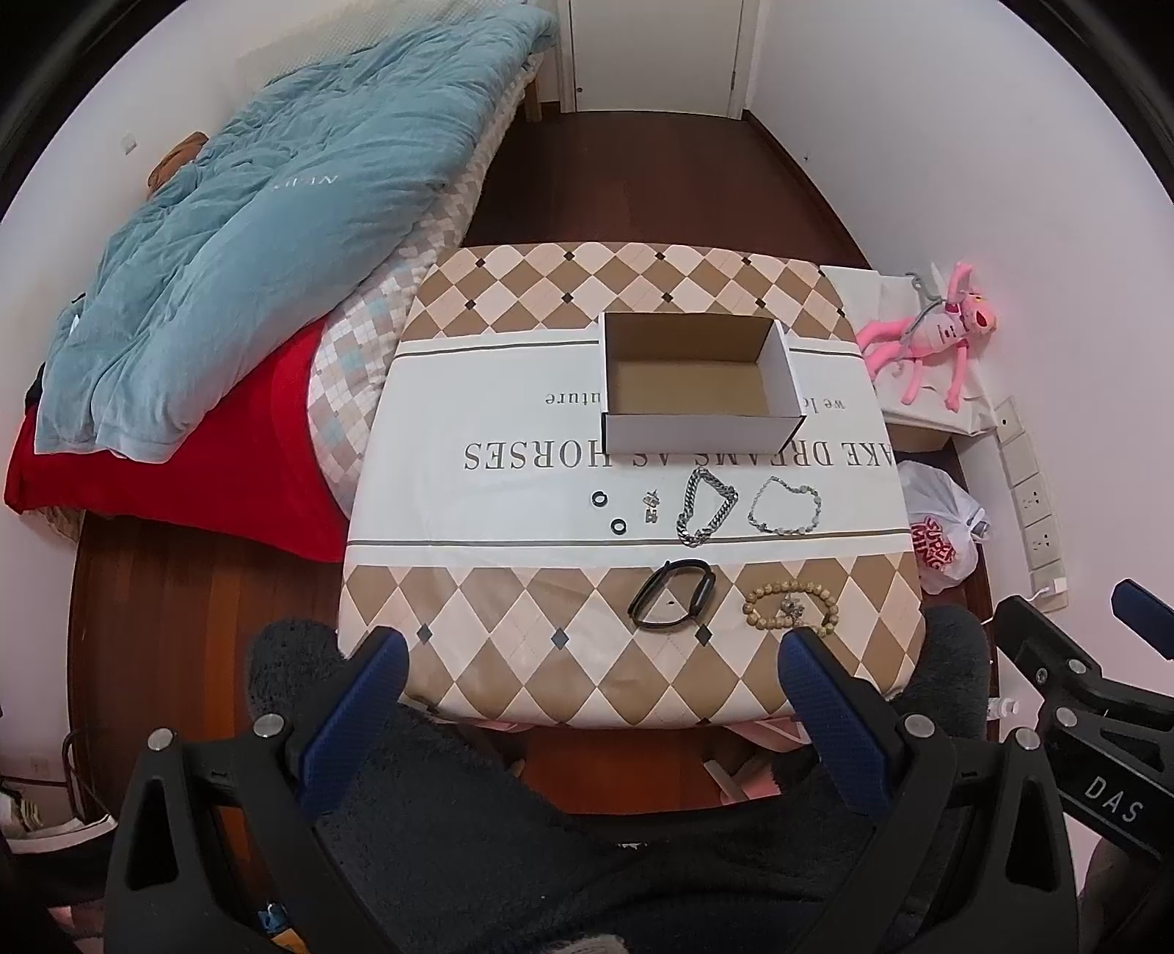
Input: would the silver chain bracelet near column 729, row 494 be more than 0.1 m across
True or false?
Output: False
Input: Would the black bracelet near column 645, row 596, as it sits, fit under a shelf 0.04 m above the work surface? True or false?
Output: True
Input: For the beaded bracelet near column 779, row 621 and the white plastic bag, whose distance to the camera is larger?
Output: white plastic bag
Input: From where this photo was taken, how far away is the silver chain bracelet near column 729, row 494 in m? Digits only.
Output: 0.404
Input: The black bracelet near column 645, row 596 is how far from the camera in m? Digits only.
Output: 0.371
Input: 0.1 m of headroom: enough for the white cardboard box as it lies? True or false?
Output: True
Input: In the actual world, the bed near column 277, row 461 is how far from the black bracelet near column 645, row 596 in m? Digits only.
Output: 0.449
